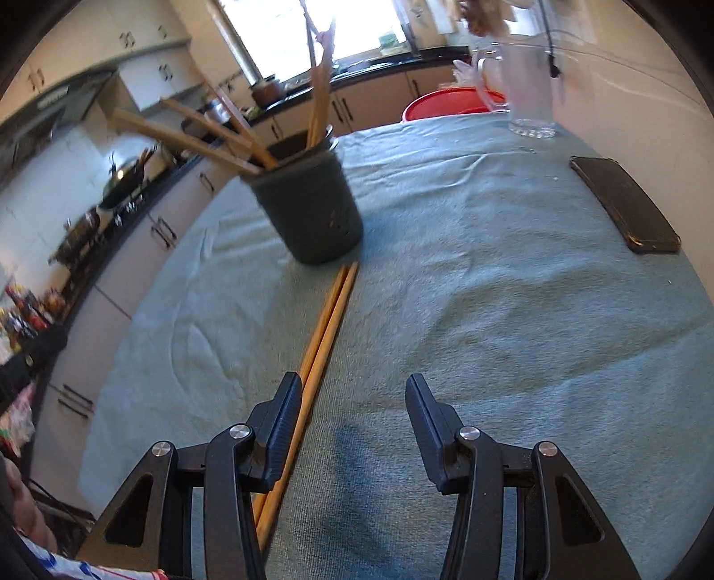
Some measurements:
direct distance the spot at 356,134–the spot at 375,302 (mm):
417
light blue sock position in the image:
no light blue sock in this image
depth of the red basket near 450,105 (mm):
665
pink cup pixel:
not in frame
